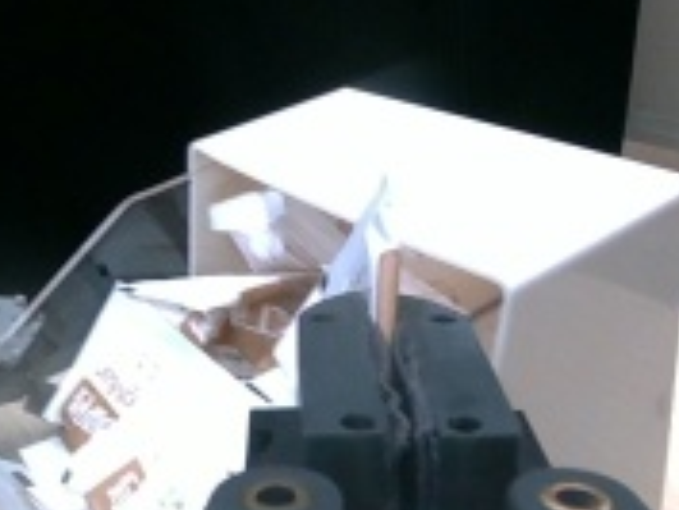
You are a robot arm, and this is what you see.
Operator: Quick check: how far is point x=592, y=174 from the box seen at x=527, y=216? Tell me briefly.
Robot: The distance is about 28 millimeters.
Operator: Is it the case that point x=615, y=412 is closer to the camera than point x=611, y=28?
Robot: yes
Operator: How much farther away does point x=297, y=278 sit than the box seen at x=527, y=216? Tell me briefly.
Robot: Around 50 millimeters deeper.
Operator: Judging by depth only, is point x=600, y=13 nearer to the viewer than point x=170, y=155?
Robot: no
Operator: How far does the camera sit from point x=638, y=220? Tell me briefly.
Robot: Somewhere near 191 millimeters.
